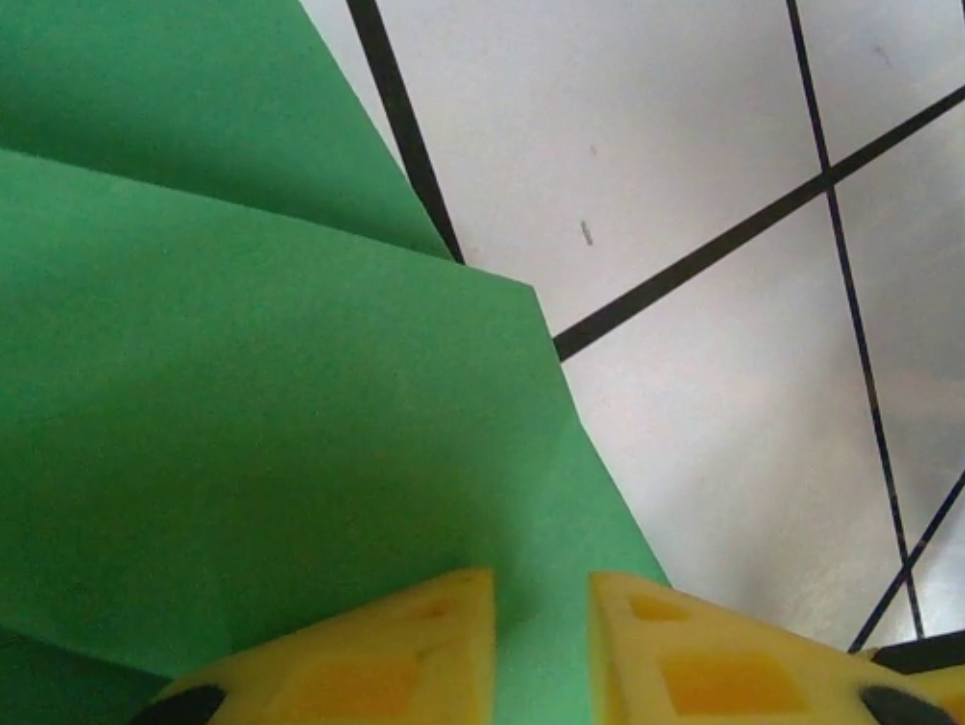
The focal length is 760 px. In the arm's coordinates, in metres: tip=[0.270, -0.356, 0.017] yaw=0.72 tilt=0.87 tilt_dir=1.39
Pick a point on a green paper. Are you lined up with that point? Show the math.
Green paper: at (202, 345)
Spot straight below the gripper: (517, 601)
Error right in the picture: about -0.040 m
Error up in the picture: about 0.032 m
Picture right, in the arm's axes = (cos(yaw), sin(yaw)) = (cos(0.72), sin(0.72)) = (0.752, 0.659)
Picture up, in the arm's axes = (-sin(yaw), cos(yaw)) = (-0.659, 0.752)
Move = error right * picture right + error up * picture up = -0.040 * (0.752, 0.659) + 0.032 * (-0.659, 0.752) = (-0.051, -0.002) m
Goal = tip + move = (0.270, -0.356) + (-0.051, -0.002) = (0.219, -0.358) m
Length of the move = sqrt((-0.051)^2 + (-0.002)^2) = 0.051 m
Lined up (within 0.02 m)? 0.051 >= 0.02, so no
